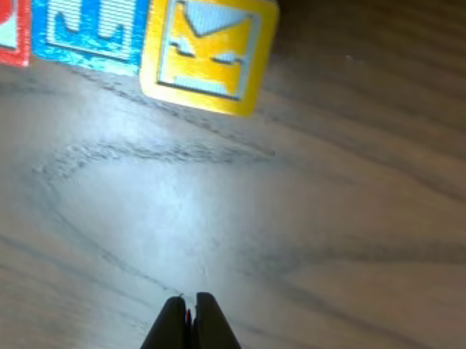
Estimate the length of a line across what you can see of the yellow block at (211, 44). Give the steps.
True size ≈ 3.0 cm
Edge pixels: (146, 32), (269, 55)
Size in pixels = √((269 − 146)² + (55 − 32)²) = 125 px
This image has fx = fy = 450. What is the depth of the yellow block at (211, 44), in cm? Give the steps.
Distance = focal length × true size ÷ size in pixels = 450 × 3.0 ÷ 125 = 10.8 cm
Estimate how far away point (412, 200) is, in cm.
15.2
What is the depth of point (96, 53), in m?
0.114
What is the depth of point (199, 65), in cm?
11.1
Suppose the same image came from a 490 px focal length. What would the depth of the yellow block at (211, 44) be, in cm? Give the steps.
Distance = focal length × true size ÷ size in pixels = 490 × 3.0 ÷ 125 = 11.8 cm
